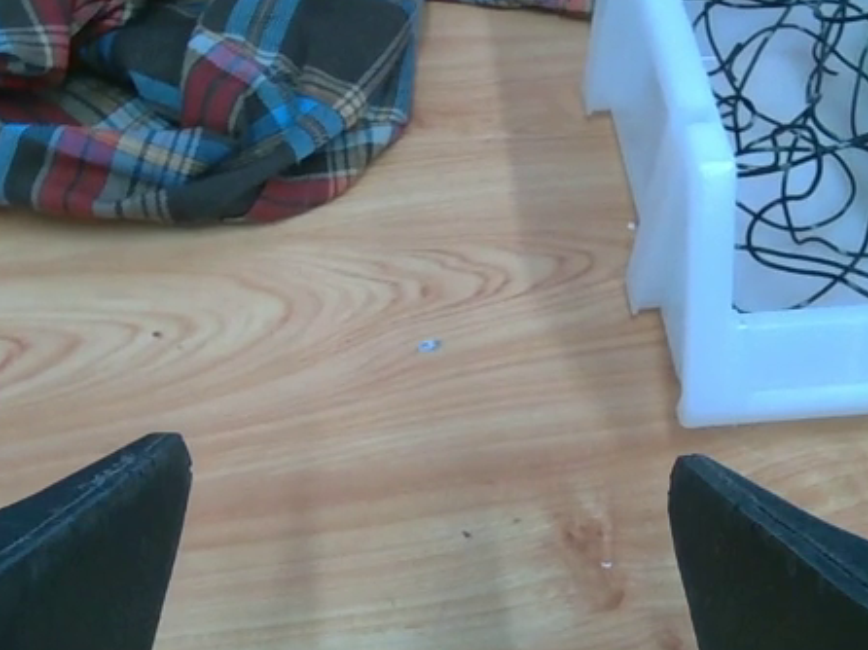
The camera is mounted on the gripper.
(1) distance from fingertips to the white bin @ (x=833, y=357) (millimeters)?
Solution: 120mm
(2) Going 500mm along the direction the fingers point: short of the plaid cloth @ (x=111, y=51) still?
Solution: no
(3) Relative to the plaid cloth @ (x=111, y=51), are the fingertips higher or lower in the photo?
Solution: lower
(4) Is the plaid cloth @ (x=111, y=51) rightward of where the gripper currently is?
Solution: no
